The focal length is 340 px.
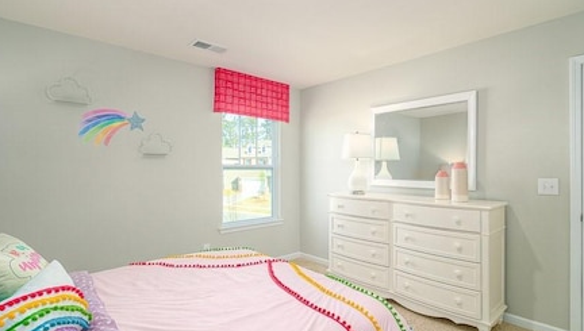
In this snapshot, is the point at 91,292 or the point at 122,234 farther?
the point at 122,234

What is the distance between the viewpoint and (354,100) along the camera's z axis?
3985 millimetres

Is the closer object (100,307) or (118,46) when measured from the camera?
(100,307)

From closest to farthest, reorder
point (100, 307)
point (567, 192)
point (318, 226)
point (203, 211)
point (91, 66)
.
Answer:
point (100, 307) < point (567, 192) < point (91, 66) < point (203, 211) < point (318, 226)

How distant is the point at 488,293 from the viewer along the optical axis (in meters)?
2.38

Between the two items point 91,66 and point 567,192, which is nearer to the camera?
point 567,192

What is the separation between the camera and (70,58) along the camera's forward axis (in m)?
2.99

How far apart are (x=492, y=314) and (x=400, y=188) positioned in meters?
1.42

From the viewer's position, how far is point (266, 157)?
443 centimetres

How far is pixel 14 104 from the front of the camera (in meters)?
2.73

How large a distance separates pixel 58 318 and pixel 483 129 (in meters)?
3.09

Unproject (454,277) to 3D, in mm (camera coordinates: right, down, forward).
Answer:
(1277, 880, 2528)

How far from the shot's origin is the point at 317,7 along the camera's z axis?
244 cm

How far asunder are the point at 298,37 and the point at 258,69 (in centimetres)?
101

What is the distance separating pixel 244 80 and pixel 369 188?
189cm

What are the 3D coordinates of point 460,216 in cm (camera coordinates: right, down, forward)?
(130, 40, 254)

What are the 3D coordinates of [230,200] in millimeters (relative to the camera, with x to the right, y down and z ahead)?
(-723, 435, 4070)

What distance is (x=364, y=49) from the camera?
3183 mm

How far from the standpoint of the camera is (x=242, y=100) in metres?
4.01

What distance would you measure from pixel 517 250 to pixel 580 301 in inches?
20.3

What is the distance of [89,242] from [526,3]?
3843 mm

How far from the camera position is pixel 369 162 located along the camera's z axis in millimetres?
3861

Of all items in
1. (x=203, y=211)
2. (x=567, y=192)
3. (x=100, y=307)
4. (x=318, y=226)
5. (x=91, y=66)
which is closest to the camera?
(x=100, y=307)
